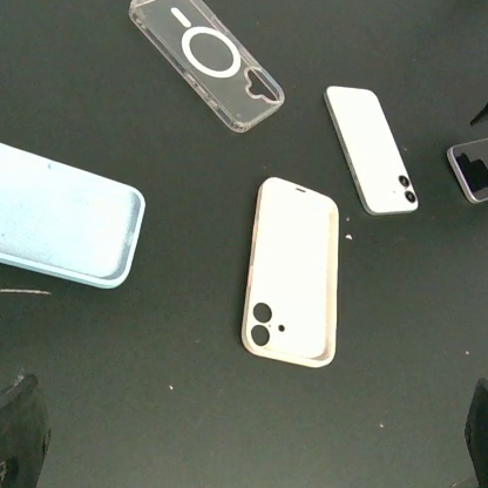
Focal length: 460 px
Operator: Laying a cloth over one half of the frame, right or left, which half leaves the white phone covered?
Robot: right
Operator: When the gripper slides sideways to push the white phone, which side of the gripper trails, right or left, from the camera's view?
Robot: left
Operator: Of the two sideways gaps around the blue case at (7,203), is the gap to the left border the smaller one?
Robot: yes
